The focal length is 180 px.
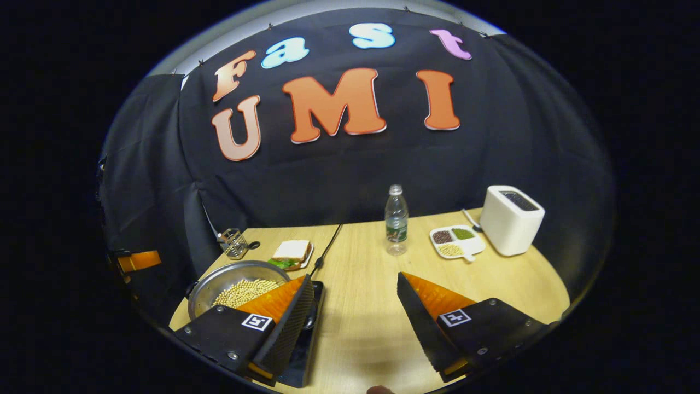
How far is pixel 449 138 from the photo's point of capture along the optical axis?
0.595 meters

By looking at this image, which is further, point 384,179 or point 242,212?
point 242,212

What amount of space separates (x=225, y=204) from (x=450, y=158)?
1.169 metres

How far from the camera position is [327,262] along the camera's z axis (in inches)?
19.27

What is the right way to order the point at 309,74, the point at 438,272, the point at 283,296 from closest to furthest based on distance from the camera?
1. the point at 283,296
2. the point at 438,272
3. the point at 309,74

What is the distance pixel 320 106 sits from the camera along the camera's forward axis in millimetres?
562

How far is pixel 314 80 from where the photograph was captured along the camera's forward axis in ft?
1.655

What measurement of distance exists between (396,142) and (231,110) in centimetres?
77.1

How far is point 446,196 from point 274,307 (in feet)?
2.609

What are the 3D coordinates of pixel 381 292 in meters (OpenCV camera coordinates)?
(0.071, 0.242, 0.356)

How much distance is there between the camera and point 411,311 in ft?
0.319

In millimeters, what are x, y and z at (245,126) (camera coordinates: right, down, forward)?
(-476, -379, 616)

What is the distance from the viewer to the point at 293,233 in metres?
0.675

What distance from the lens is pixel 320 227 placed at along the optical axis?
0.708 m

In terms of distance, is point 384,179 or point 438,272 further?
point 384,179

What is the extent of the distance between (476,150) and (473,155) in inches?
1.21

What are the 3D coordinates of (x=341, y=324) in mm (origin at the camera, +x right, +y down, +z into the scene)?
(-21, 288, 279)

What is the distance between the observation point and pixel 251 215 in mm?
824

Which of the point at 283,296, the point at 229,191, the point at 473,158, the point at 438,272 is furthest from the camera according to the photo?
the point at 229,191

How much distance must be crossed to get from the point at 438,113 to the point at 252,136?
0.792 m

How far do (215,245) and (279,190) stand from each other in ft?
1.783

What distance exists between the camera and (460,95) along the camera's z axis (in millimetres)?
496

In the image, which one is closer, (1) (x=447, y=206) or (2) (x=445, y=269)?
(2) (x=445, y=269)
